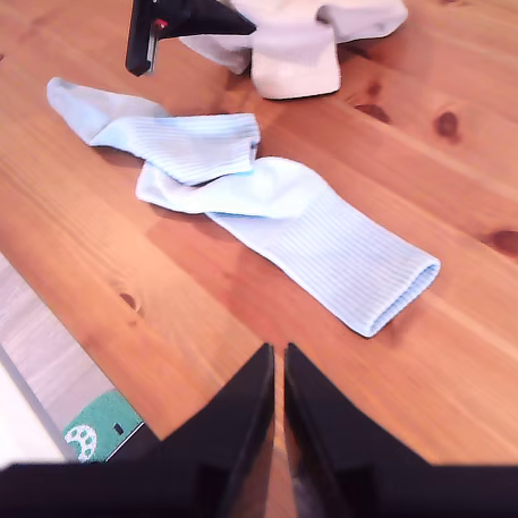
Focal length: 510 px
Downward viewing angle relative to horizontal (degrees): 59°
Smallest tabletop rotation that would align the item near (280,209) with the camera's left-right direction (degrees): 38°
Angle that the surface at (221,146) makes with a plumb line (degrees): 84°
